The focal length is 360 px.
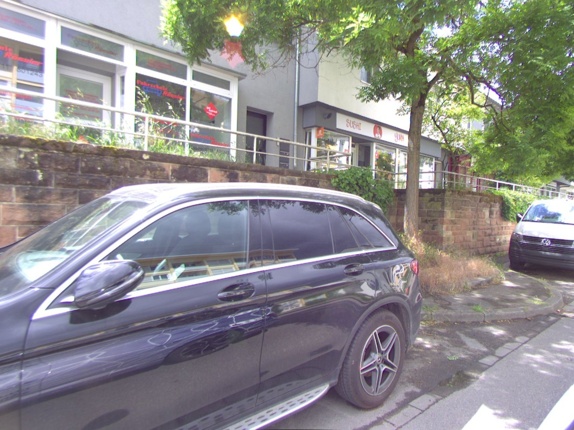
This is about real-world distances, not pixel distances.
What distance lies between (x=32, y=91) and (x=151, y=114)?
3.72ft

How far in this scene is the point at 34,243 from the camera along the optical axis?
262cm

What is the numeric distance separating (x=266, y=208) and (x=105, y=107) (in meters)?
2.77

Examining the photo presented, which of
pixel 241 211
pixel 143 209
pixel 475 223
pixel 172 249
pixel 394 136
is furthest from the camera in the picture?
pixel 394 136

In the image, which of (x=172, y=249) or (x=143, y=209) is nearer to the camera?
(x=143, y=209)

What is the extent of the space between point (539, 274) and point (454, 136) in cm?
478

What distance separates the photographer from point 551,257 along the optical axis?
27.7ft

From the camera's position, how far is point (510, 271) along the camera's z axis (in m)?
8.24

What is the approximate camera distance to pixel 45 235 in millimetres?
2655

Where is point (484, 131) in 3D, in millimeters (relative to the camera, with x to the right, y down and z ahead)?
(5441, -2209, 9615)

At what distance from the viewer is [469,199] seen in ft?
31.5

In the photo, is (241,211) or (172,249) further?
(172,249)

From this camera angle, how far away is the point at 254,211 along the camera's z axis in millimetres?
2192

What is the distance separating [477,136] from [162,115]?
10.1 meters

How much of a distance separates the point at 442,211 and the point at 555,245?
2.65 metres

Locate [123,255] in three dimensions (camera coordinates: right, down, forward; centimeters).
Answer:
(-139, 33, 308)

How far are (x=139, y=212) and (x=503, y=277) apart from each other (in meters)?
7.55

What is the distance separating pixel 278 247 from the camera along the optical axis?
339cm

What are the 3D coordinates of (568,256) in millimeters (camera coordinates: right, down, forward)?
(6576, 928, 8162)

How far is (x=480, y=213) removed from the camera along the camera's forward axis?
1014cm

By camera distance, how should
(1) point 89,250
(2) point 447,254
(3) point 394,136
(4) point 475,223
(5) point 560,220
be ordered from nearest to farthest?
1. (1) point 89,250
2. (2) point 447,254
3. (5) point 560,220
4. (4) point 475,223
5. (3) point 394,136

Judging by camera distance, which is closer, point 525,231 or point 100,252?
point 100,252

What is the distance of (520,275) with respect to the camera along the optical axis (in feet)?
25.1
